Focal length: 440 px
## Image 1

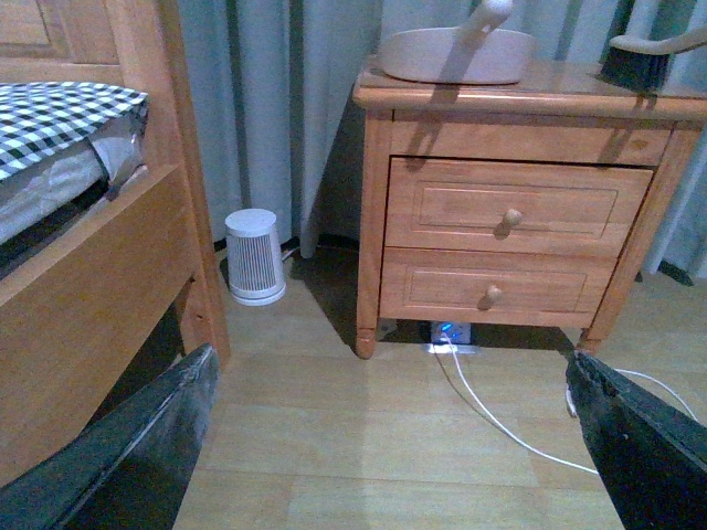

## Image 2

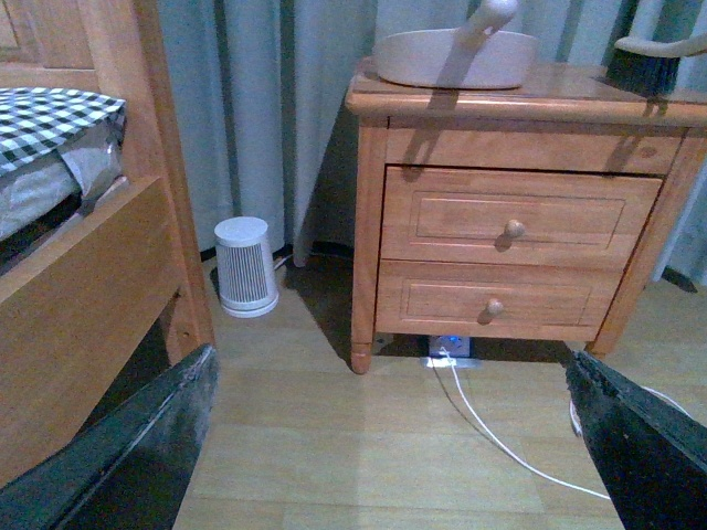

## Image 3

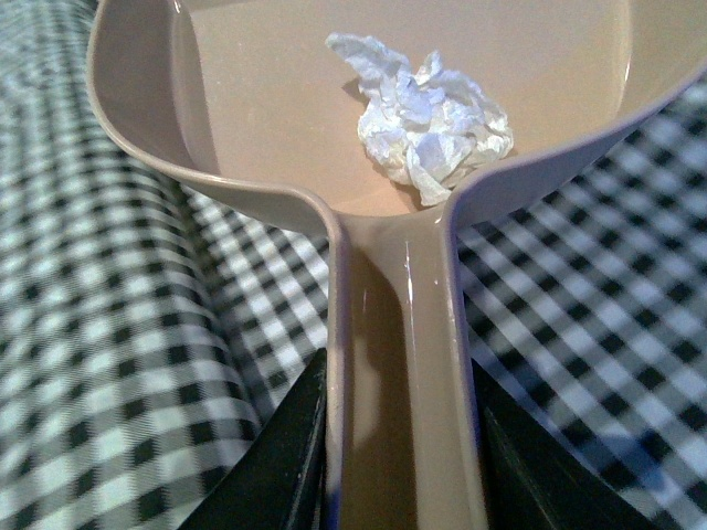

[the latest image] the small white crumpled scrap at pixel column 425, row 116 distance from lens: 0.159 m
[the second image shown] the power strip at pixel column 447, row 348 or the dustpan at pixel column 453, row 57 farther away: the power strip
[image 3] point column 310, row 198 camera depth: 0.097 m
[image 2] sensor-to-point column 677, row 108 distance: 0.544 m
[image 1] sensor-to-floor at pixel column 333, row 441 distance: 0.701 m
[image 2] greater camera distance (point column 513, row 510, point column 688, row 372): point column 688, row 372
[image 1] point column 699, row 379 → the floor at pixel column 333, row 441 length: 0.667 m
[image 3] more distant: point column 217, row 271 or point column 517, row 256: point column 217, row 271
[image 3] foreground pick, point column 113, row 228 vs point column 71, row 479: point column 71, row 479
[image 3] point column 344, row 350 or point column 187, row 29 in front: point column 344, row 350
